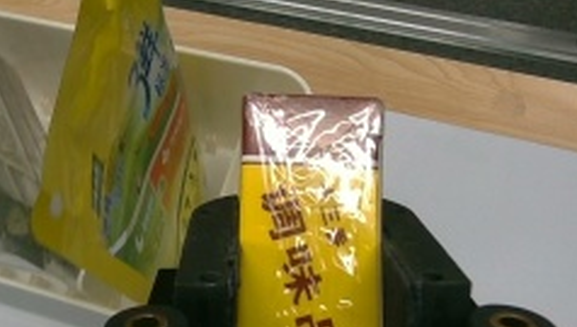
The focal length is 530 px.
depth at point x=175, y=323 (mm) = 69
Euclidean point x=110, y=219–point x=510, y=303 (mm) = 254
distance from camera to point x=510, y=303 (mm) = 320
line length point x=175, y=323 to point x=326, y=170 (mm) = 39
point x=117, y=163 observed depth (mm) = 173
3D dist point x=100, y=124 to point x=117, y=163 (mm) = 17
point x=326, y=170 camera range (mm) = 95
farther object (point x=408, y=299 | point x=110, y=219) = point x=110, y=219
